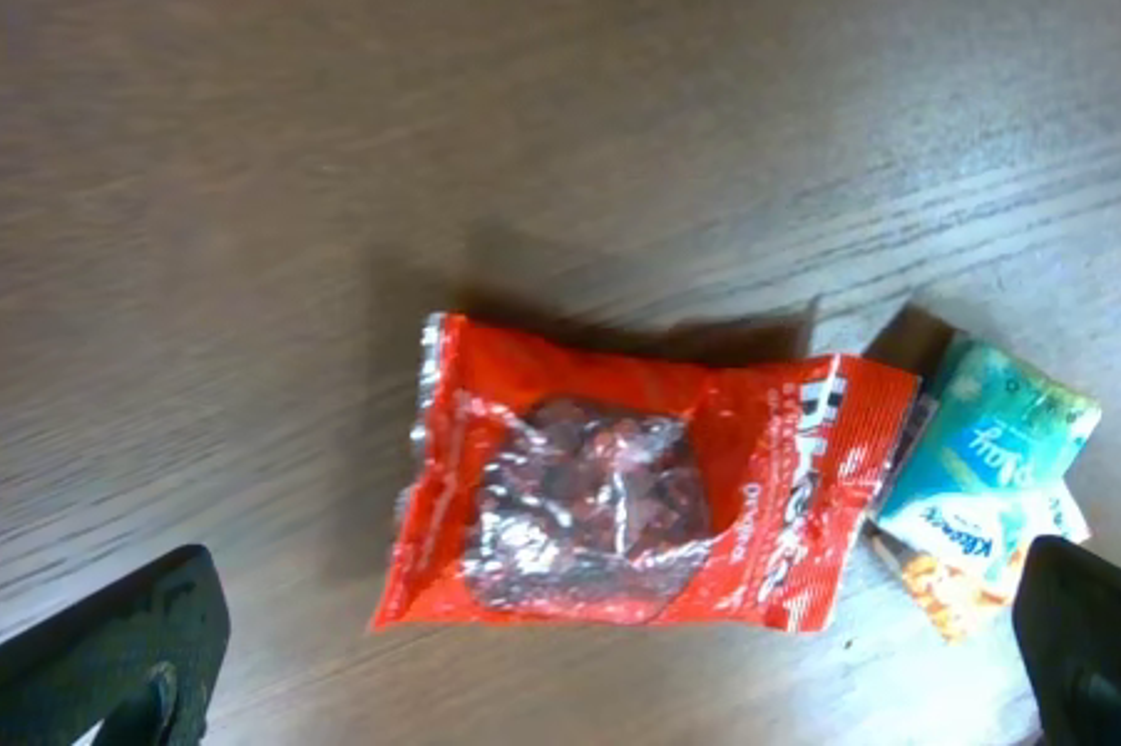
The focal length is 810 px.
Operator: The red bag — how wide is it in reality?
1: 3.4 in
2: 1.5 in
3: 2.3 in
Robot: 1
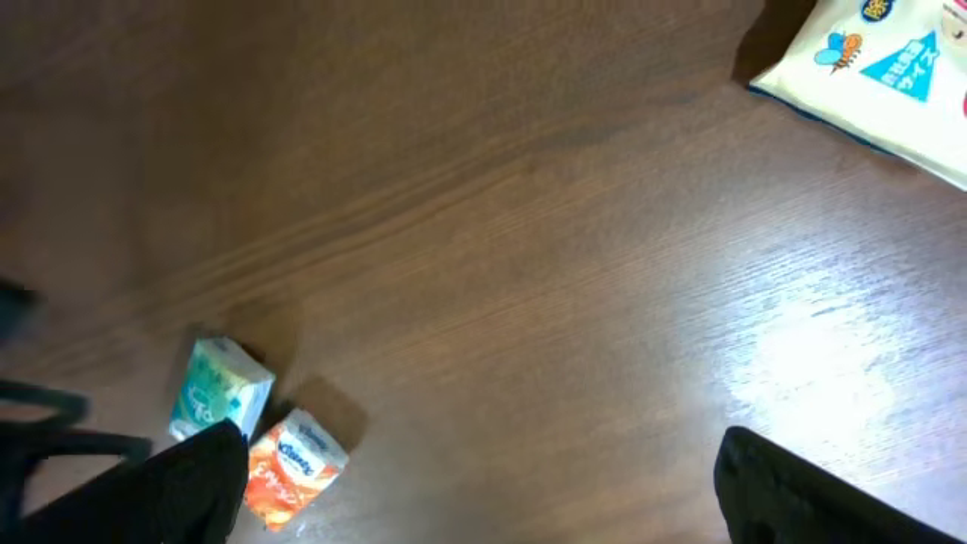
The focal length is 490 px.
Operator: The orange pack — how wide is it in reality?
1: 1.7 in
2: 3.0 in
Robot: 2
